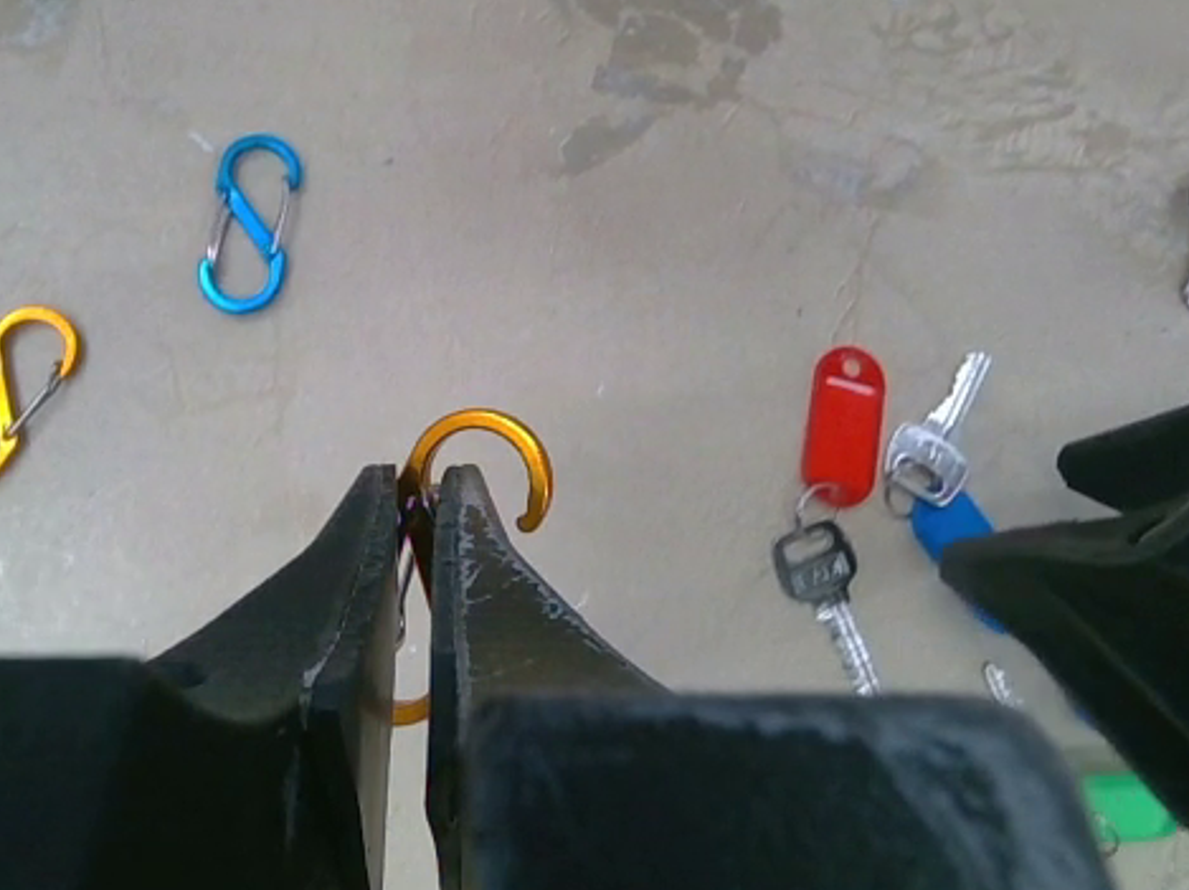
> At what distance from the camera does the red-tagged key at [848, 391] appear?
~29.4 centimetres
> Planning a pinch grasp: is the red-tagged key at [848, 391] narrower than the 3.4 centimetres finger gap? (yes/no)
Yes
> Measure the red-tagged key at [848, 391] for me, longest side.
~4.8 centimetres
